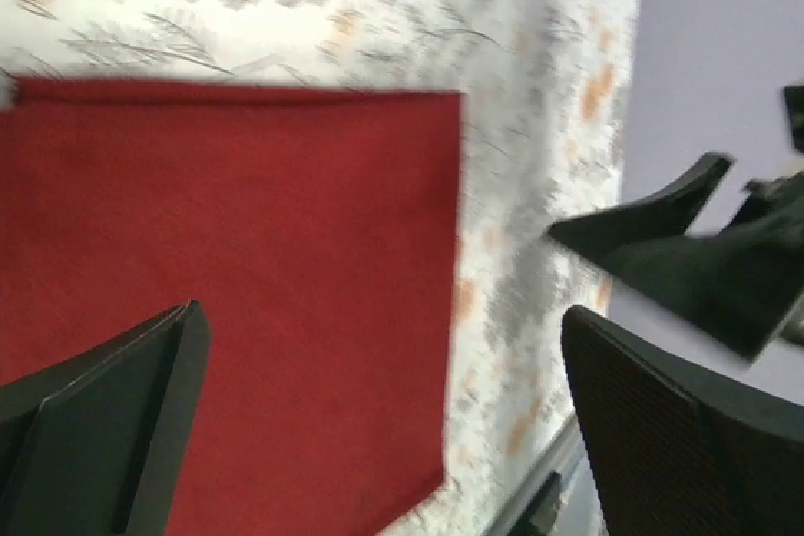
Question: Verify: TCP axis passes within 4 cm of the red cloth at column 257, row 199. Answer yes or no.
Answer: no

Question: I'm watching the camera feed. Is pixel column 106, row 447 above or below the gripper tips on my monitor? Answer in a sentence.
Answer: In the picture, pixel column 106, row 447 is below the gripper tips.

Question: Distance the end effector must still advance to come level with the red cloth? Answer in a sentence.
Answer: Projected onto the approach axis, the distance from the fingertips to the red cloth comes to 8.6 cm.

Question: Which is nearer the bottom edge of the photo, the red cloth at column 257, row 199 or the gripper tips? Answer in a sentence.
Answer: The gripper tips are nearer the bottom of the photo than the red cloth at column 257, row 199.

